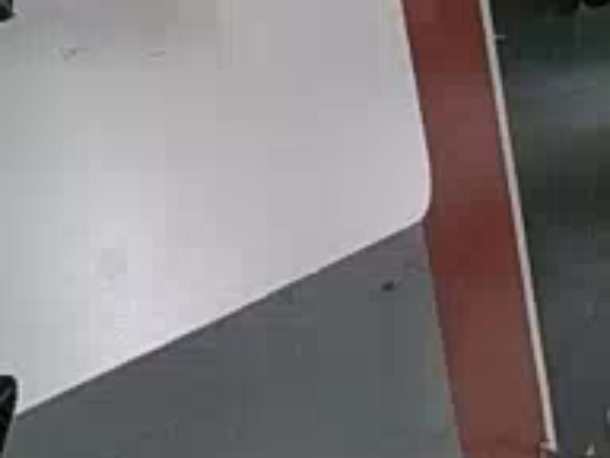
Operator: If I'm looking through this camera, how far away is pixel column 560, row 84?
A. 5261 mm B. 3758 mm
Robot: B
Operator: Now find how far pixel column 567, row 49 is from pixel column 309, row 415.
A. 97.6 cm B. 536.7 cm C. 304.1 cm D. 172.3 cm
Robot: C
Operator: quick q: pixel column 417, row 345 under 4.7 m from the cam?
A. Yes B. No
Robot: A
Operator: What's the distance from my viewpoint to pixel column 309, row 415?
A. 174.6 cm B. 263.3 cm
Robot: A
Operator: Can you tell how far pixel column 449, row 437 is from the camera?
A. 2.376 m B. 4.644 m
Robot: A
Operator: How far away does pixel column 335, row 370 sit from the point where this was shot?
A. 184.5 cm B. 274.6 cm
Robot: A
